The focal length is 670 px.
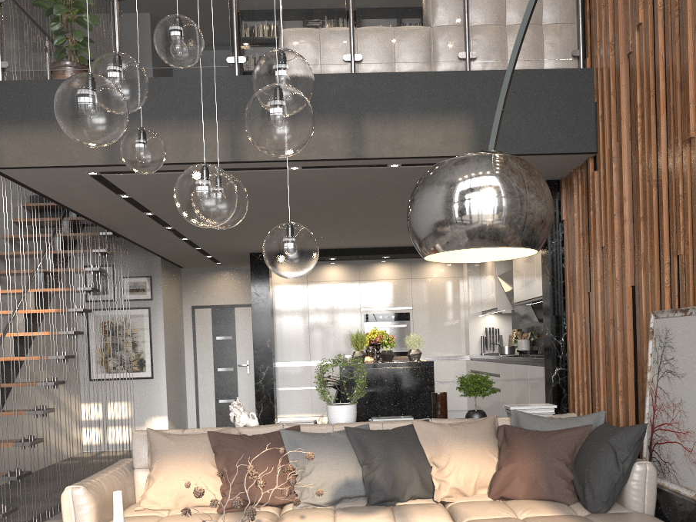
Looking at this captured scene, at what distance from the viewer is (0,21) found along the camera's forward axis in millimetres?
5122

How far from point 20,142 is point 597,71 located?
407cm

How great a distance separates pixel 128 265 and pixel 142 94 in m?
7.17

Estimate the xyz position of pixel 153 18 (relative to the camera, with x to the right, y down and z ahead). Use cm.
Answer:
(-138, -170, 514)

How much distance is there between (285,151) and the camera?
2348 mm

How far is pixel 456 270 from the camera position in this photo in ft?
31.6

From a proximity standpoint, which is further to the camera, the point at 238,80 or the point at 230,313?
the point at 230,313

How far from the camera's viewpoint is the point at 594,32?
5.03 metres

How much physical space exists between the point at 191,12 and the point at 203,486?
10.9ft

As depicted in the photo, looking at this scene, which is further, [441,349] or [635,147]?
[441,349]

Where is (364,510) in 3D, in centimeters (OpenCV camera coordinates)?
(9, 137, 356)

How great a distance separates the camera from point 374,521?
342cm

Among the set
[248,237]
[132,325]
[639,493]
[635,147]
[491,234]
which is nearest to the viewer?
[491,234]

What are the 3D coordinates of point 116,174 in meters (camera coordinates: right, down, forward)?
(-1.71, -0.62, 5.19)

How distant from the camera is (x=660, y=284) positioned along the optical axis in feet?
13.1

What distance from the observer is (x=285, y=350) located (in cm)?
945

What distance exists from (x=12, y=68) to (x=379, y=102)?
8.53 feet

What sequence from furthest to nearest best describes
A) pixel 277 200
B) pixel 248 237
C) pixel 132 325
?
pixel 132 325, pixel 248 237, pixel 277 200

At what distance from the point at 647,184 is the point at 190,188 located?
289cm

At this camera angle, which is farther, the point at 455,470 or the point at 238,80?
the point at 238,80

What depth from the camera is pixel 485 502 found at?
12.0 feet

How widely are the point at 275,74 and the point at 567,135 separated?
3.02m

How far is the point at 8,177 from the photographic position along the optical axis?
518 cm
